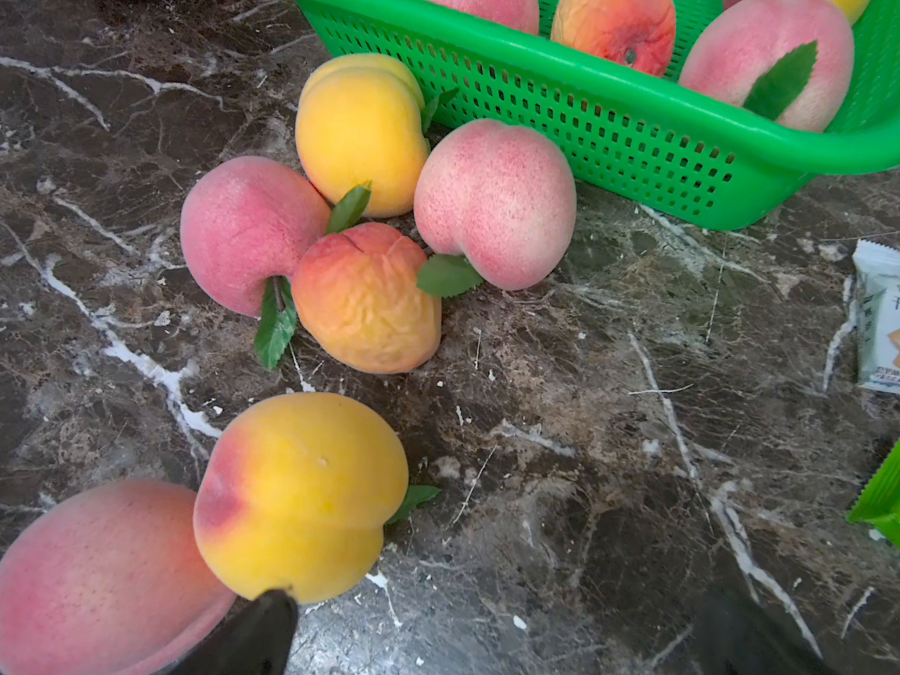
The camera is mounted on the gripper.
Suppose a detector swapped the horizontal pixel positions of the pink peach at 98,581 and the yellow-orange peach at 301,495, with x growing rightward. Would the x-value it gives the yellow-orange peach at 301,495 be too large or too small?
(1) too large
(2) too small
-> 2
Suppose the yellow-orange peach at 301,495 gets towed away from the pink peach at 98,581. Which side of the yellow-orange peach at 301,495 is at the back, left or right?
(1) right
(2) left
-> 2
